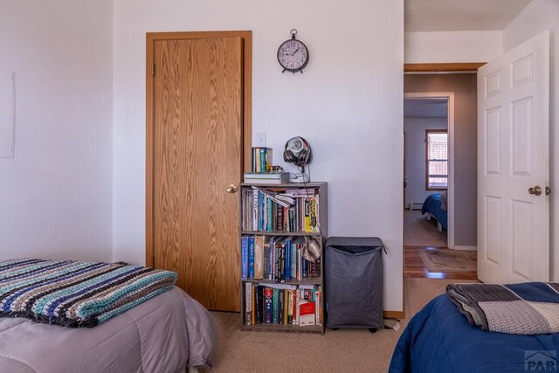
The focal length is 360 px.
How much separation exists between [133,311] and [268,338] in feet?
3.92

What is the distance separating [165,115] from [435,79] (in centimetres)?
368

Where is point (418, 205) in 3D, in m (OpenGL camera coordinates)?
(3.39, -0.47, -8.70)

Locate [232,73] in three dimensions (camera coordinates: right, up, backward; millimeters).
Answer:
(-342, 825, -2615)

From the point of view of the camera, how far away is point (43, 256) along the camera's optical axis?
2.17 metres

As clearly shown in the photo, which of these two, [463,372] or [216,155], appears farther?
[216,155]

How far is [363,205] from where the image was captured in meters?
2.56

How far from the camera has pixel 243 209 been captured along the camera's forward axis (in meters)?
2.39

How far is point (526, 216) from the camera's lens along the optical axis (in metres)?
2.62

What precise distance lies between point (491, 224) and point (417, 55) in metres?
1.63

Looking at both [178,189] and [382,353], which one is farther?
[178,189]

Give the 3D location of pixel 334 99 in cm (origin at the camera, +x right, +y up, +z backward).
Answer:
(40, 63, -258)

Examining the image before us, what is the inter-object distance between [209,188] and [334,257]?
1050mm

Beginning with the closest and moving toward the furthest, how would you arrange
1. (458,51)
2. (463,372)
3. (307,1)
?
(463,372) → (307,1) → (458,51)

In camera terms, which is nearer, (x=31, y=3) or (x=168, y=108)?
(x=31, y=3)

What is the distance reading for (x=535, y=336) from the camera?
0.97 metres

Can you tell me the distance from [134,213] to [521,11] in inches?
137

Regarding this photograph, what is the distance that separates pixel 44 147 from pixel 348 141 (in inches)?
77.2

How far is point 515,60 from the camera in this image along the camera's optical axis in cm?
275

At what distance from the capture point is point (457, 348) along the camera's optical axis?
971mm

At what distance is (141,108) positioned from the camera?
2758 mm

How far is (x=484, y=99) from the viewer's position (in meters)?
3.22

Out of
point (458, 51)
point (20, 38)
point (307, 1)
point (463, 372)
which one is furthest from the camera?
point (458, 51)
